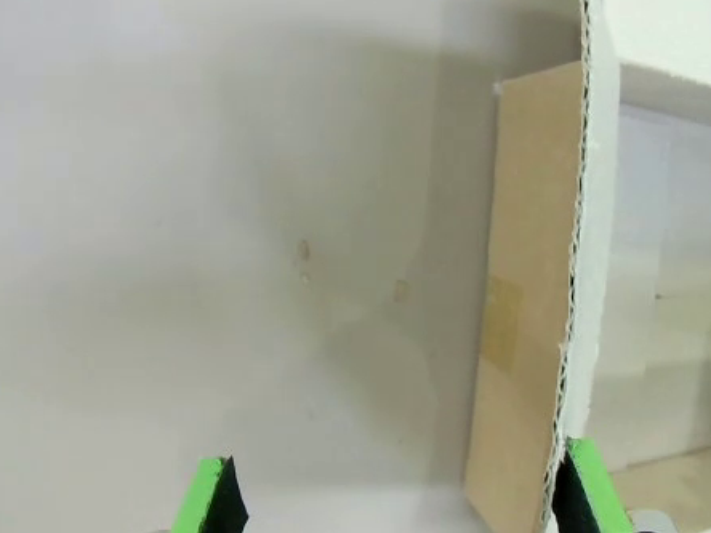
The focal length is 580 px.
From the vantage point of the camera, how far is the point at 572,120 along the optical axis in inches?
9.53

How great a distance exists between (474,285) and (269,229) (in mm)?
120

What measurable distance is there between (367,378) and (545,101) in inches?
6.90

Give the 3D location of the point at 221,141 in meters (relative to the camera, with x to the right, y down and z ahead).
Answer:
(-0.067, -0.063, 0.285)

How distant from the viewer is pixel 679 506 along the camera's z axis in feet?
1.027

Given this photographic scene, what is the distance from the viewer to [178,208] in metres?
0.284

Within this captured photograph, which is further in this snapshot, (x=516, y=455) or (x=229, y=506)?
(x=516, y=455)

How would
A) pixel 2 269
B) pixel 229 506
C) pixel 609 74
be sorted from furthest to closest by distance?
pixel 2 269 > pixel 609 74 > pixel 229 506

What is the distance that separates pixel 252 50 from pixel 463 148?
0.410 ft

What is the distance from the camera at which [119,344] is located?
287 millimetres

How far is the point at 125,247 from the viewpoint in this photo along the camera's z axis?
0.281 metres

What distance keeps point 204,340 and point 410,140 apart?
15.3 centimetres

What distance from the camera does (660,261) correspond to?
35.4 cm

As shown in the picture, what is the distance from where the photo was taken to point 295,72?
0.288 meters

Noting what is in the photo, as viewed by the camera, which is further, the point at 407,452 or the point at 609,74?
the point at 407,452

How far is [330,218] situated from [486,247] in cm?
9.1

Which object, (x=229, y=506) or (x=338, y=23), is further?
(x=338, y=23)

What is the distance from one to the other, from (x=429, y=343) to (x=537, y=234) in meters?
0.093

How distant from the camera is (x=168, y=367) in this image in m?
0.294

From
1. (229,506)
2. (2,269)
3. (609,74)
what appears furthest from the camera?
(2,269)

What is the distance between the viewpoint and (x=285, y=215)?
0.974ft

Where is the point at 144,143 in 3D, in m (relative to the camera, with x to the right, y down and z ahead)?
(-0.106, -0.063, 0.276)

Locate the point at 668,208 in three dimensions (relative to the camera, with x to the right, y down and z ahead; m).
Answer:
(0.209, -0.040, 0.350)
